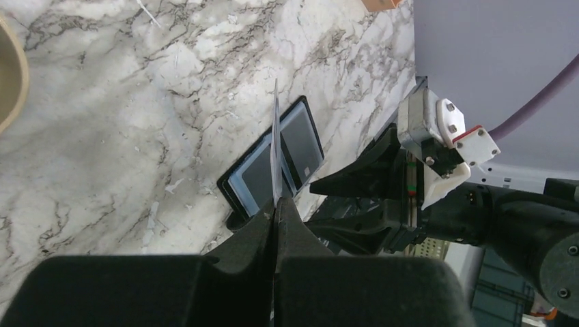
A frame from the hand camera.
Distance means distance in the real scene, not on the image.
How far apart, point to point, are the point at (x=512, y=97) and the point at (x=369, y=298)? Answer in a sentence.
I'd say 0.789 m.
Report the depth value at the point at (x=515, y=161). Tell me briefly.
Estimated at 0.709 m.
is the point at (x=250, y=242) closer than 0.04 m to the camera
no
